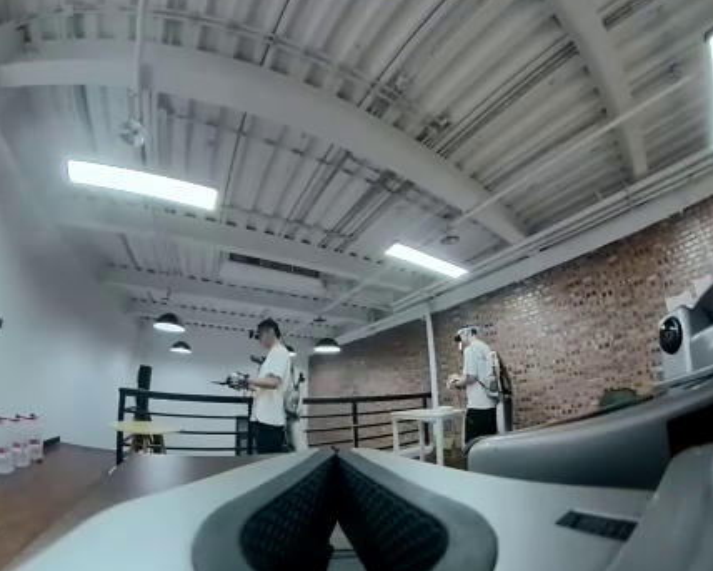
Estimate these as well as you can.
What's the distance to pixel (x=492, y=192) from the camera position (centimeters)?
270.3 cm
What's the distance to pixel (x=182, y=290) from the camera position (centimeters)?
397.3 cm
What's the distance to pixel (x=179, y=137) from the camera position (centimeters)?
174.8 cm
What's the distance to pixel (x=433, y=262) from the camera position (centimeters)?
287.9 cm
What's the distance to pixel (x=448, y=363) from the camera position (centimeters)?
404.0 cm
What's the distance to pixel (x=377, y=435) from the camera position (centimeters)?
418.4 cm
